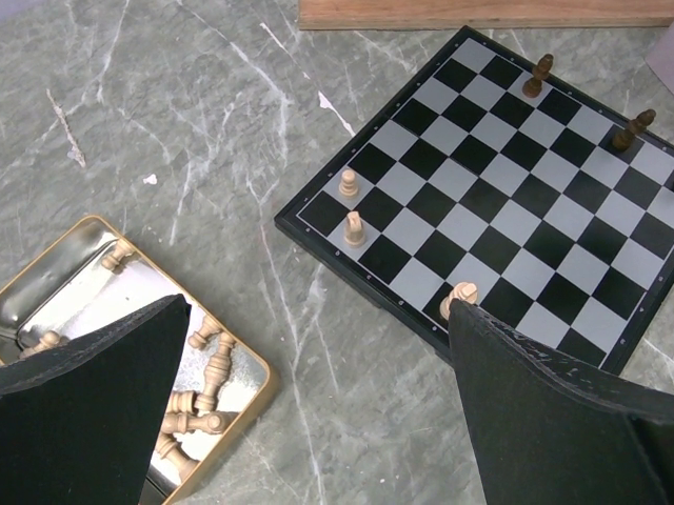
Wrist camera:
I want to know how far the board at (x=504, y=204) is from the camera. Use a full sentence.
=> Looking through the camera, the board at (x=504, y=204) is about 0.380 m away.
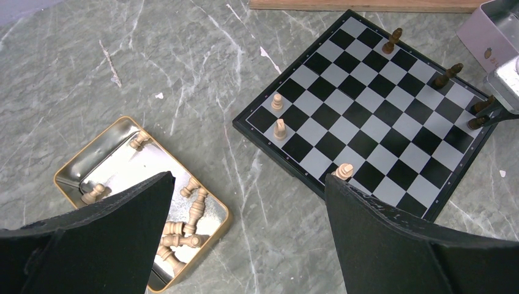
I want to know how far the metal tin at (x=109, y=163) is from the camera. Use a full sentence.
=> Looking through the camera, the metal tin at (x=109, y=163) is about 0.361 m away.
